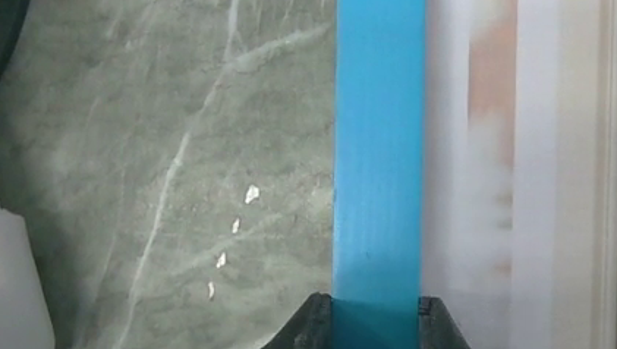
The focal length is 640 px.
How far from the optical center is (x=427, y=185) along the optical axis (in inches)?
6.67

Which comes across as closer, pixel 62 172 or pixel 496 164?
pixel 496 164

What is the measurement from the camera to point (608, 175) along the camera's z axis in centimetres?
15.9

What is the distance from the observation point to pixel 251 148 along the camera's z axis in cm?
18.1

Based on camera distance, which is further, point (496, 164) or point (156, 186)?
point (156, 186)

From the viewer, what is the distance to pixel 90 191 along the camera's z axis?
0.191 meters

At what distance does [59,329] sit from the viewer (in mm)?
192

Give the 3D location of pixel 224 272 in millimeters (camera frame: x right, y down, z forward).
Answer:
(-23, 27, 181)

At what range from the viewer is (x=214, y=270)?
0.597ft

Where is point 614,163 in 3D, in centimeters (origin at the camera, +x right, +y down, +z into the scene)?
(8.1, -0.3, 15.9)

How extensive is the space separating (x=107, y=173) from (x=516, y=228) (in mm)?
115

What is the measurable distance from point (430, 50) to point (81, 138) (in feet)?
0.332

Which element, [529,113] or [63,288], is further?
[63,288]

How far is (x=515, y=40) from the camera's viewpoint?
0.544ft

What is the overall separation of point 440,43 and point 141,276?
0.105 metres

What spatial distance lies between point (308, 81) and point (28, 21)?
8.2cm

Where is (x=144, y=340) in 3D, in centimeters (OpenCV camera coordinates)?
(-4.6, 4.8, 18.6)

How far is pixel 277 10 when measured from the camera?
7.11 inches

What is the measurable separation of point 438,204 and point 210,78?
72 millimetres

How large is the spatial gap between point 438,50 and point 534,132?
3.4 cm

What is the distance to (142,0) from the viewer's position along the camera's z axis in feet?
0.620
